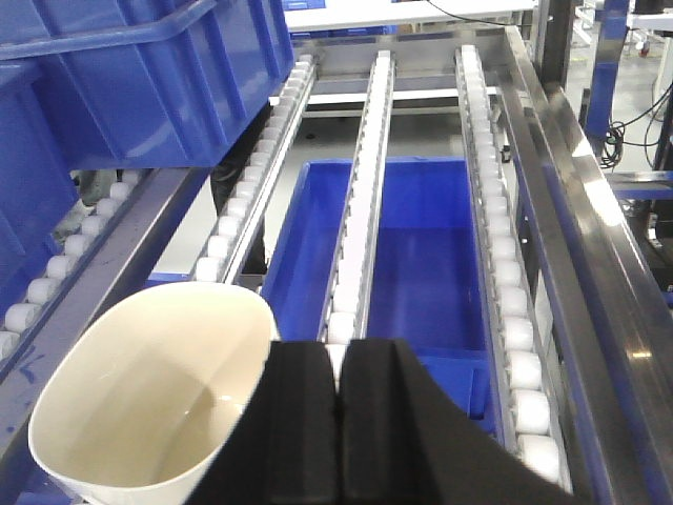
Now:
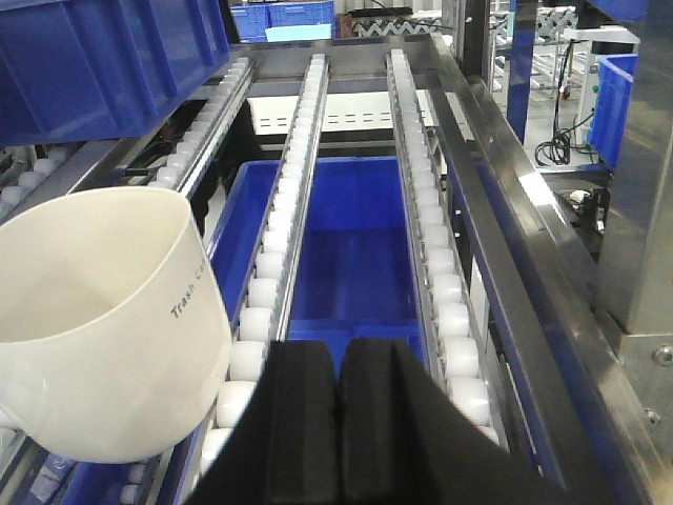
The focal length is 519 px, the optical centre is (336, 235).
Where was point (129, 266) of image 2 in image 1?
[208, 343]
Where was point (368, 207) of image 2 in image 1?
[431, 207]
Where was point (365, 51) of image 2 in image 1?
[433, 45]
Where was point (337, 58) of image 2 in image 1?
[403, 53]
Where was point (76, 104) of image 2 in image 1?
[149, 135]
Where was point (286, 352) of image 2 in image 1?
on the gripper
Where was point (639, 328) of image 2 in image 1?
out of view
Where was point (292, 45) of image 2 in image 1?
[356, 41]
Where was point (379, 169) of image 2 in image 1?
[443, 170]
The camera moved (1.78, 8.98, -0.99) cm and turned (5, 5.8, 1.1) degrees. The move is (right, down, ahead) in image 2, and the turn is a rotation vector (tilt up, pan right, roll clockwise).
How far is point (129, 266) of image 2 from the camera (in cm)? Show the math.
In image 1: (208, 343)
Lens distortion: small
Corrected for the turn = (208, 343) rotated by (-5, -5.8, -1.1) degrees = (150, 399)
Parallax in y = 399 − 266 = 133 px
Pixels from centre = 399 − 235 = 164 px
Depth = (focal length × move down − pixels from centre × move ahead) / parallax = (519 × 8.98 − 164 × (-0.99)) / 133 = (4660.62 − (-162.36)) / 133 = 4822.98 / 133 = 36.3 cm
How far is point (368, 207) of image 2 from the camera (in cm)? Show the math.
In image 1: (431, 207)
Lens distortion: small
Corrected for the turn = (431, 207) rotated by (-5, -5.8, -1.1) degrees = (377, 251)
Parallax in y = 251 − 207 = 44 px
Pixels from centre = 251 − 235 = 16 px
Depth = (focal length × move down − pixels from centre × move ahead) / parallax = (519 × 8.98 − 16 × (-0.99)) / 44 = (4660.62 − (-15.84)) / 44 = 4676.46 / 44 = 106.3 cm
